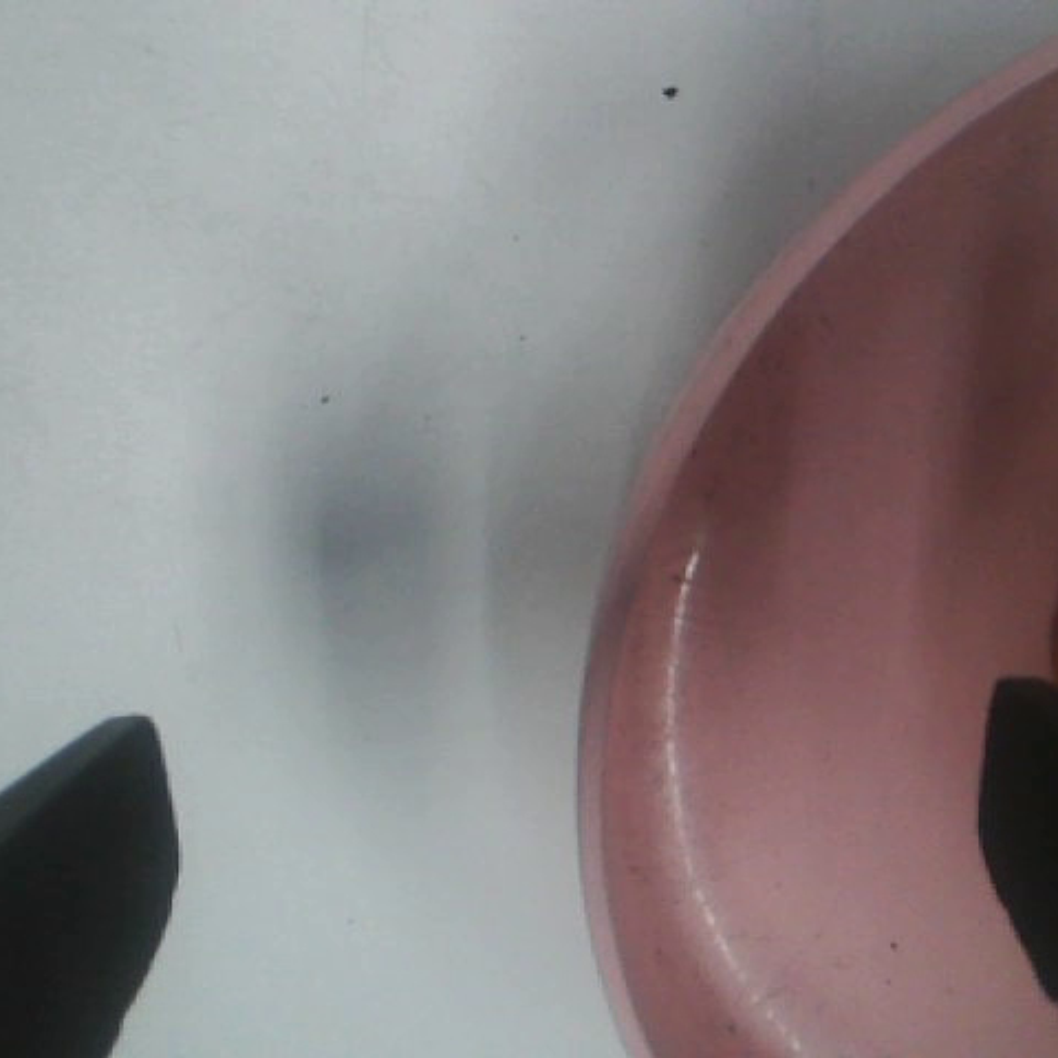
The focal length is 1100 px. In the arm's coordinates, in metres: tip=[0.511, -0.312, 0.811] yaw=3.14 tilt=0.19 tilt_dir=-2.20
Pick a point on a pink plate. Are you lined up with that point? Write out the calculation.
Pink plate: pixel (865, 571)
Where the gripper would land: (518, 638)
Error right in the picture ≈ 0.051 m
Error up in the picture ≈ 0.010 m
Picture right, in the arm's axes = (cos(yaw), sin(yaw)) = (cos(3.14), sin(3.14)) = (-1.000, 0.002)
Picture up, in the arm's axes = (-sin(yaw), cos(yaw)) = (-0.002, -1.000)
Move = error right × picture right + error up × picture up = 0.051 × (-1.000, 0.002) + 0.010 × (-0.002, -1.000) = (-0.051, -0.010) m
New position = tip + move = (0.511, -0.312) + (-0.051, -0.010) = (0.460, -0.322) m
Distance to move = √((-0.051)² + (-0.010)²) = 0.052 m
Lined up (within 0.02 m)? 0.052 ≥ 0.02, so no
